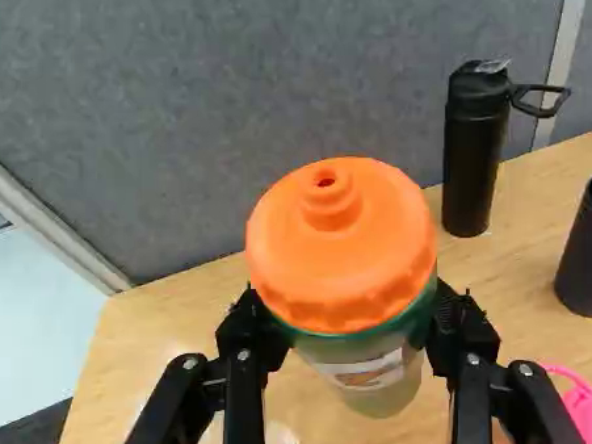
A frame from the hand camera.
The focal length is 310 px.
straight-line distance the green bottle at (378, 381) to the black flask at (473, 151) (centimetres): 32
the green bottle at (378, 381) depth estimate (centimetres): 14
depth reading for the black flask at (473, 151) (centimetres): 35
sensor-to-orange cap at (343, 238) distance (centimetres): 9
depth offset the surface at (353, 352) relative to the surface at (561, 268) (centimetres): -21
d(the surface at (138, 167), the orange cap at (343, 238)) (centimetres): 47
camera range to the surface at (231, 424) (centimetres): 10
